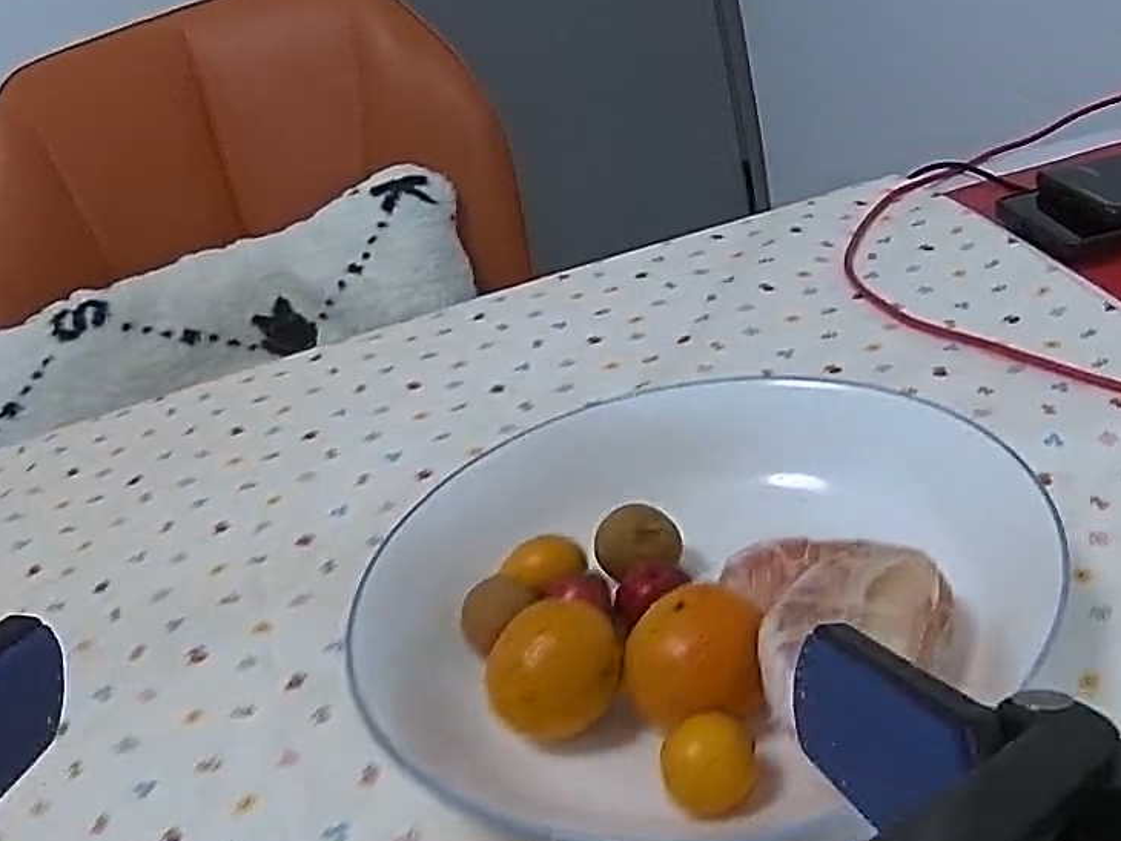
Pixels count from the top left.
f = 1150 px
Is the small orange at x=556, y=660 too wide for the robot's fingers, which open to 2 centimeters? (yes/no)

yes

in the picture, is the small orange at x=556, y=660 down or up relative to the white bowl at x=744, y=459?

down

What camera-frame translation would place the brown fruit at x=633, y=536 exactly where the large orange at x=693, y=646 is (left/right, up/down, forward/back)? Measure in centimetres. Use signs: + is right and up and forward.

0.4, -1.9, -6.8

